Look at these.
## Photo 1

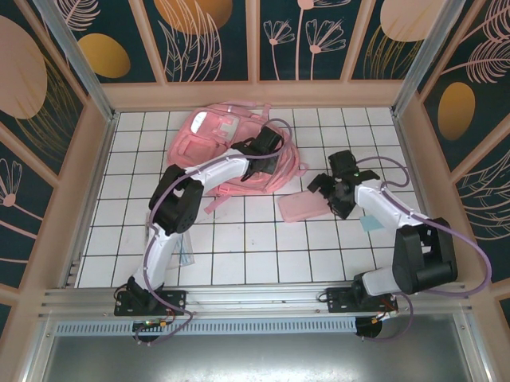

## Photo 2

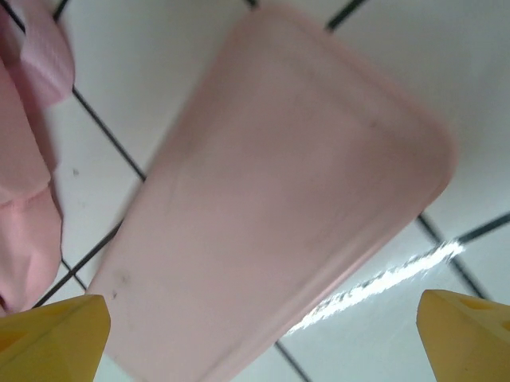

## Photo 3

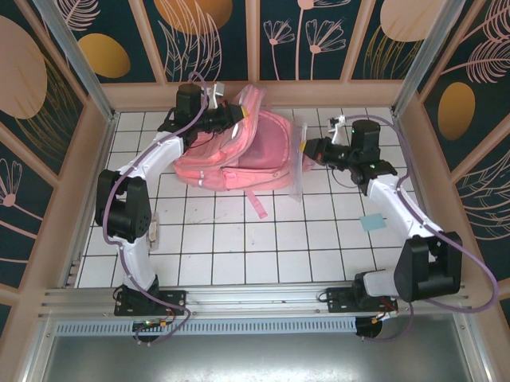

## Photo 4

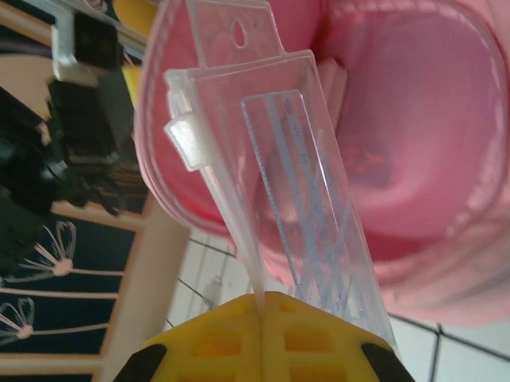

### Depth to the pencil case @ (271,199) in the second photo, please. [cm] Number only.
15.0

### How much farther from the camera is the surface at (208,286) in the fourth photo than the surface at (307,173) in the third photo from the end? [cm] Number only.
49.3

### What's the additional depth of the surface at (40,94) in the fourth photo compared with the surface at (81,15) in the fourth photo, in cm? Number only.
43.1

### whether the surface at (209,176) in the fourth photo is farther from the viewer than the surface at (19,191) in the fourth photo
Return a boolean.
false

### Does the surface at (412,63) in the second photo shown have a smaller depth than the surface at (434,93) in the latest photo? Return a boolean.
true

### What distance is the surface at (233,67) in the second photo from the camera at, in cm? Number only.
13.8

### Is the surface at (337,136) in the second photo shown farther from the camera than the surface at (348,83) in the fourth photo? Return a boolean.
false

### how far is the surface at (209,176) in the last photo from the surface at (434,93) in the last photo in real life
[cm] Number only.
24.2

